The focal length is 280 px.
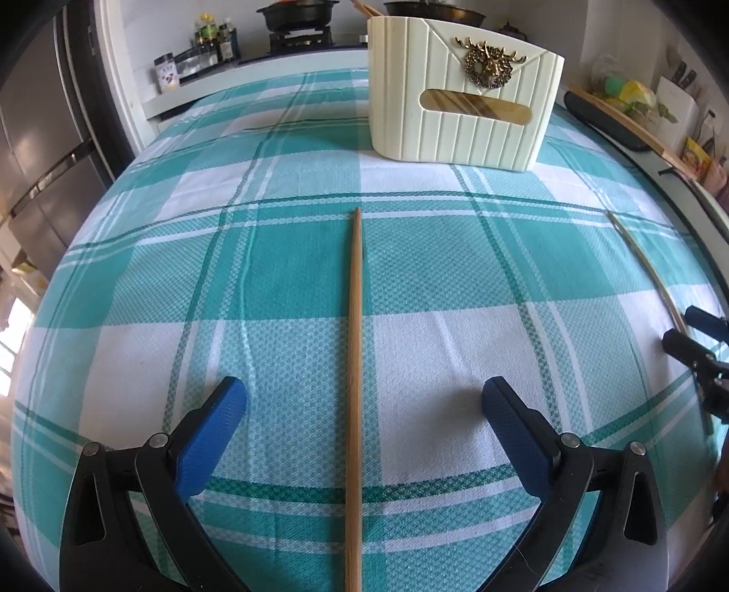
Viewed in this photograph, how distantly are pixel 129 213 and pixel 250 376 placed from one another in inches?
9.30

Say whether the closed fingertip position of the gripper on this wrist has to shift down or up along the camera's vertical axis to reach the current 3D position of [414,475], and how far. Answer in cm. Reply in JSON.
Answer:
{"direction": "down", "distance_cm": 3.1}

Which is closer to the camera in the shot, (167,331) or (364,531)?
(364,531)

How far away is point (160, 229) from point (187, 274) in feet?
0.239

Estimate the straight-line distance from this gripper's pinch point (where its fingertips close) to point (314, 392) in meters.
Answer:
0.028

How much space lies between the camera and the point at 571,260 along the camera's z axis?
15.3 cm

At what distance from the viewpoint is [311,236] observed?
0.164m

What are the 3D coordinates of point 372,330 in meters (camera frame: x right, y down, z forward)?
(0.005, 0.013, 0.128)

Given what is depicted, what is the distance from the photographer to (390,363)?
11.9cm

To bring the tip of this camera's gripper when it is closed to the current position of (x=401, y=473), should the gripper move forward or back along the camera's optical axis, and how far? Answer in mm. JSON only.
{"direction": "back", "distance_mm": 39}

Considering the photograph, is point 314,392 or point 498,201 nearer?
point 314,392

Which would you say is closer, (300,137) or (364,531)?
(364,531)

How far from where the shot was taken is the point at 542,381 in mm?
108

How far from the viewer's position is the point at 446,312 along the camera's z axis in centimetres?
13.2

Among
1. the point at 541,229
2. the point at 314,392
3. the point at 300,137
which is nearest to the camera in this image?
the point at 314,392

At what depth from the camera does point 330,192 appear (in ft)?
0.621

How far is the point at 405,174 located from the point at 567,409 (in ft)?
0.631

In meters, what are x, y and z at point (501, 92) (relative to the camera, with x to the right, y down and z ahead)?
(0.107, -0.162, 0.153)

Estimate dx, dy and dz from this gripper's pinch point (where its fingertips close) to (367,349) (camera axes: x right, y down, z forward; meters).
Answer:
(0.002, -0.014, -0.008)

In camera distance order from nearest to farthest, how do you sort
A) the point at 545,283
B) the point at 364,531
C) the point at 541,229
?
1. the point at 364,531
2. the point at 545,283
3. the point at 541,229

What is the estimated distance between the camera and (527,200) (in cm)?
18.9

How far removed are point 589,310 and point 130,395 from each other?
0.265 metres

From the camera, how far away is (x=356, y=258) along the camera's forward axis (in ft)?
0.494

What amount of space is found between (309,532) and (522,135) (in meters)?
0.299

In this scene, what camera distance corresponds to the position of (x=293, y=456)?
96 mm

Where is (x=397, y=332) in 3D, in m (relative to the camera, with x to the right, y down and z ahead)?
(0.016, 0.014, 0.127)

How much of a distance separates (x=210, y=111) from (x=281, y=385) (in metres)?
0.534
